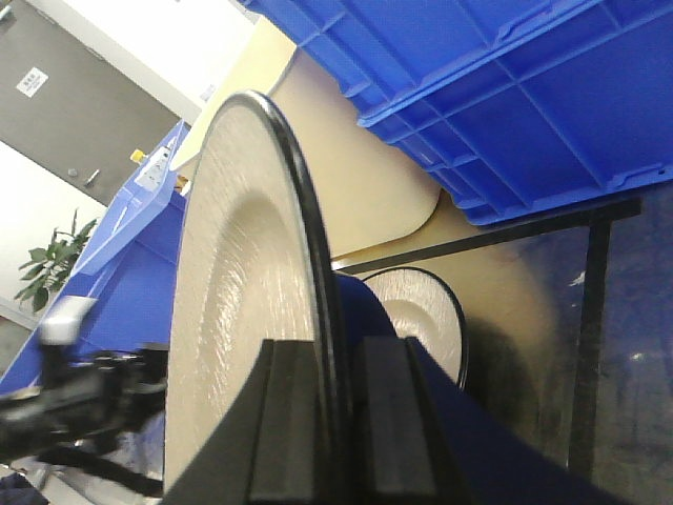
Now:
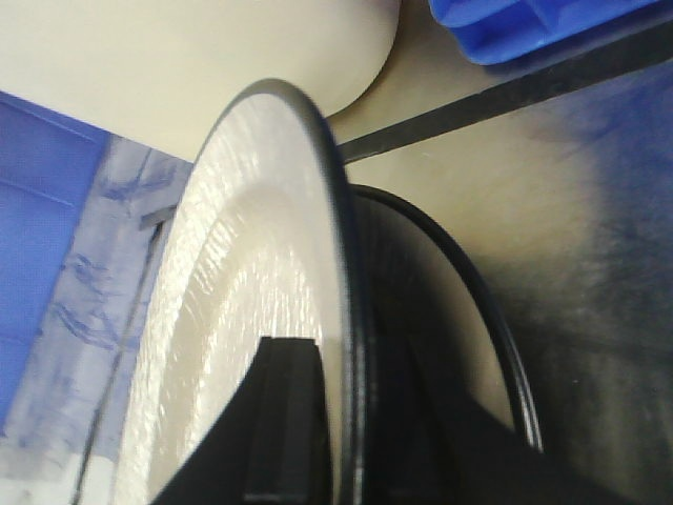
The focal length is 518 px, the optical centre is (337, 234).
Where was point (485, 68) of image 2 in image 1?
[475, 227]
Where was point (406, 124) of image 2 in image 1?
[437, 247]
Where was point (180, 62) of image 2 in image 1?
[328, 204]
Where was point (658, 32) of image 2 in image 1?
[540, 222]
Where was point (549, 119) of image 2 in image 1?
[498, 251]
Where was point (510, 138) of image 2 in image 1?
[482, 258]
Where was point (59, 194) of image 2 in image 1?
hidden
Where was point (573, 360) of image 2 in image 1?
[493, 341]
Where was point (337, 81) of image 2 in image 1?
[404, 223]
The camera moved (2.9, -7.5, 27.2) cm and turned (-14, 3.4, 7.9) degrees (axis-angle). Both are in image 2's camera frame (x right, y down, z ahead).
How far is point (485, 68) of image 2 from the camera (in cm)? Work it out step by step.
Same point in image 1: (475, 227)
Lens distortion: small
Without the rotation = (475, 227) rotated by (14, -3.4, -7.9) degrees = (436, 81)
Parallax in x = 436 - 485 = -49 px
Pixels from centre = 436 - 337 = 99 px
Depth = (focal length * move right - pixels from centre * move ahead) / parallax = (518 * 2.9 - 99 * 27.2) / (-49) = (1502.2 - 2692.8) / (-49) = -1190.6 / (-49) = 24.3 cm
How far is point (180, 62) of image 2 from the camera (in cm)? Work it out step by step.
Same point in image 1: (328, 204)
Lens distortion: small
Without the rotation = (328, 204) rotated by (14, -3.4, -7.9) degrees = (283, 76)
Parallax in x = 283 - 180 = 103 px
Pixels from centre = 283 - 337 = -54 px
Depth = (focal length * move right - pixels from centre * move ahead) / parallax = (518 * 2.9 - (-54) * 27.2) / 103 = (1502.2 - (-1468.8)) / 103 = 2971 / 103 = 28.8 cm
